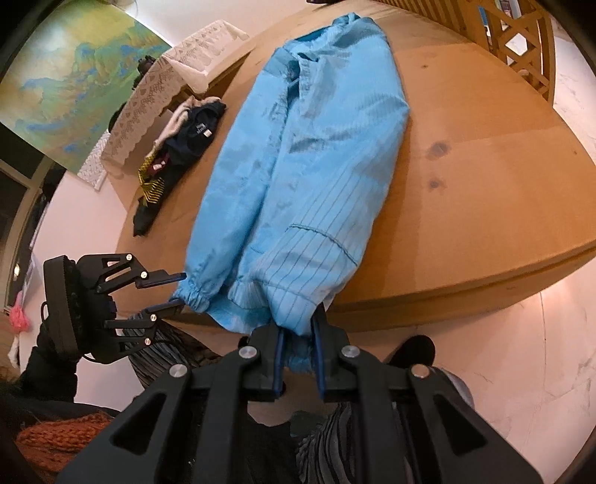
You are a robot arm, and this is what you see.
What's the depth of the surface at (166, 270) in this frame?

16.1 in.

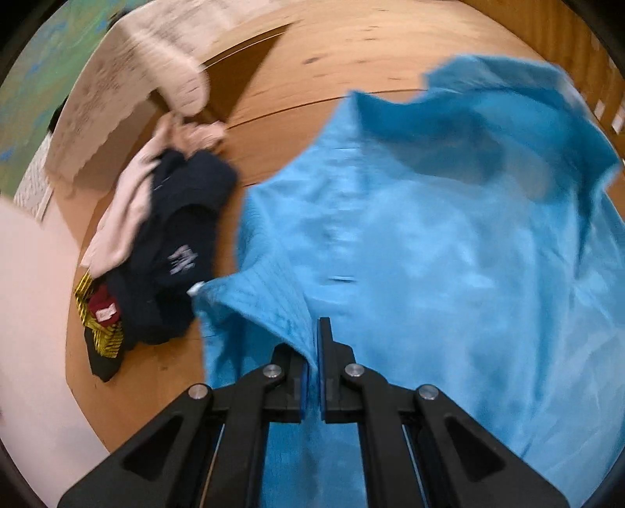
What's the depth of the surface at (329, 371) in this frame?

3.3 in.

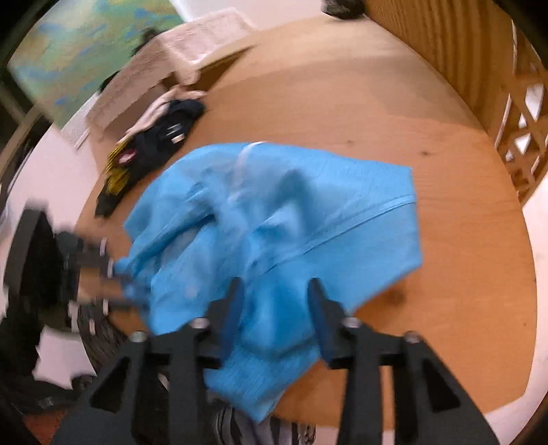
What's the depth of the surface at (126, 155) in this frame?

17.0 in.

